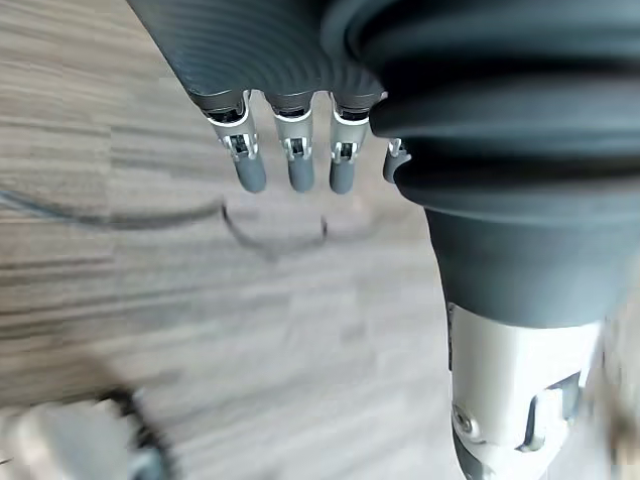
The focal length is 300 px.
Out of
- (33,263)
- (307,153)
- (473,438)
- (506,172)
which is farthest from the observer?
(33,263)

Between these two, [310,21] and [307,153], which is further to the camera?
[307,153]

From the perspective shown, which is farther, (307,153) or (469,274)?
(307,153)

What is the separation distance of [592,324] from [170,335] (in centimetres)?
60.8

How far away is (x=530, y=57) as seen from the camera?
0.149 feet

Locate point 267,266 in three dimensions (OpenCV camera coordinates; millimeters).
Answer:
(-111, 57, 646)

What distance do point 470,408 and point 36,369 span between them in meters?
0.637

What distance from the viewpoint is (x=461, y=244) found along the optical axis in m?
0.067

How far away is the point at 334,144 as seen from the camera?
15.7cm

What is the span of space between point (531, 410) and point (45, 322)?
66.2 cm

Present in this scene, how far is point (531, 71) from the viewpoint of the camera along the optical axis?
0.046 metres

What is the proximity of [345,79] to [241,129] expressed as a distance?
0.219 feet

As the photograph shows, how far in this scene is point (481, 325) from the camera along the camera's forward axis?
7.1cm

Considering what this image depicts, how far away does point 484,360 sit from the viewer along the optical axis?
0.236 feet

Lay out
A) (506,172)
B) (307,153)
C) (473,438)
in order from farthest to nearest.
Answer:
(307,153) > (473,438) > (506,172)

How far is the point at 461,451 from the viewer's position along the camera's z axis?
0.274ft

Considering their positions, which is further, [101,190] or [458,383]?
[101,190]

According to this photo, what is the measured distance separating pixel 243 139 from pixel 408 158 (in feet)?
0.263

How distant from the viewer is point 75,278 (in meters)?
0.525

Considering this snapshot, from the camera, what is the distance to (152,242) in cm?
56.4

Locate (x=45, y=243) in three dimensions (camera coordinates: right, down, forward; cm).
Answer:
(-44.7, 0.6, 51.0)

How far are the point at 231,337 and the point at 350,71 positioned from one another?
59.0cm

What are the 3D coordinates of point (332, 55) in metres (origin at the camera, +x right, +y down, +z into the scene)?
(0.003, -0.041, 0.070)
